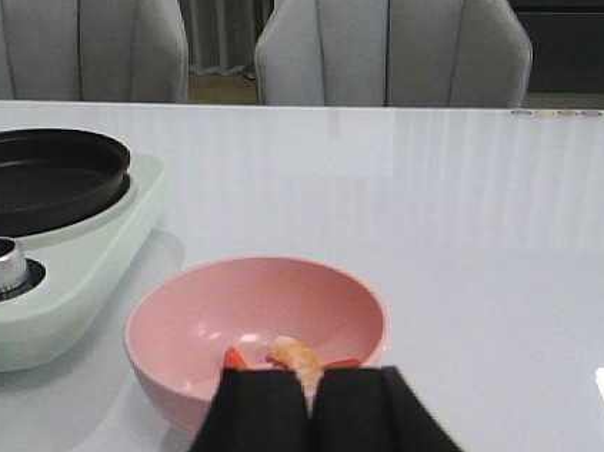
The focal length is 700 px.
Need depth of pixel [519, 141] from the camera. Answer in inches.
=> approximately 30.3 inches
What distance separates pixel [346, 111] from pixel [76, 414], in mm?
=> approximately 580 millimetres
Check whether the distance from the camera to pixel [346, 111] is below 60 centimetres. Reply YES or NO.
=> NO
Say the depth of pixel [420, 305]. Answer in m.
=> approximately 0.468 metres
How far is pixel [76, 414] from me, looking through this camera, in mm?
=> approximately 373 millimetres
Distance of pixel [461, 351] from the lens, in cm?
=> approximately 42.1 centimetres
